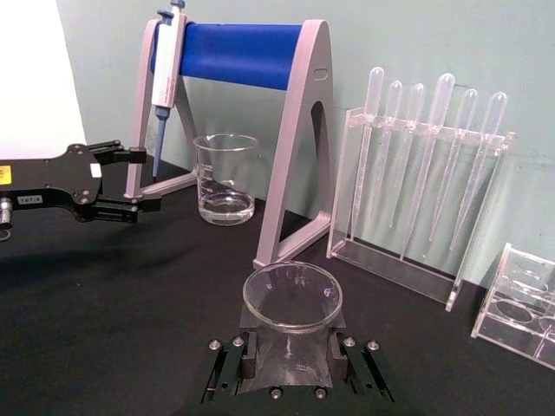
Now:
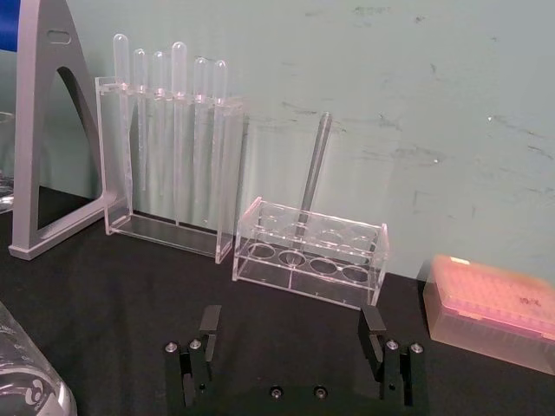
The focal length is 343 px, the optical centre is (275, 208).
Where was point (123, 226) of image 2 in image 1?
[340, 251]
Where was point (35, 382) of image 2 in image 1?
out of view
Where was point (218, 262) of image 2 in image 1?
[448, 309]
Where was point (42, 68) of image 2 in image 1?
[305, 104]
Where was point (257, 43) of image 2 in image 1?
[539, 66]
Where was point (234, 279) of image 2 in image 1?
[473, 335]
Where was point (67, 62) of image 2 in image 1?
[321, 96]
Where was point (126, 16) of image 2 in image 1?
[374, 45]
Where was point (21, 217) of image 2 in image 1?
[267, 235]
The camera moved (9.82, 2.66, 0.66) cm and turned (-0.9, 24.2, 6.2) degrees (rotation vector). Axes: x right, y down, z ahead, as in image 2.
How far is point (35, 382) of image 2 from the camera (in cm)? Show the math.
In image 1: out of view, so can't triangulate
Depth by eye ≈ 18.2 cm
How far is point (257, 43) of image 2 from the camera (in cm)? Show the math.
In image 1: (539, 66)
Lens distortion: small
Corrected for the turn = (539, 66) rotated by (0.9, -24.2, -6.2) degrees = (345, 70)
Parallax in x = 345 - 257 = 88 px
Pixels from centre = 345 - 275 = 70 px
Depth = (focal length · move right - pixels from centre · move ahead) / parallax = (343 · 9.82 - 70 · 0.66) / 88 = (3368.26 - 46.2) / 88 = 3322.06 / 88 = 37.8 cm
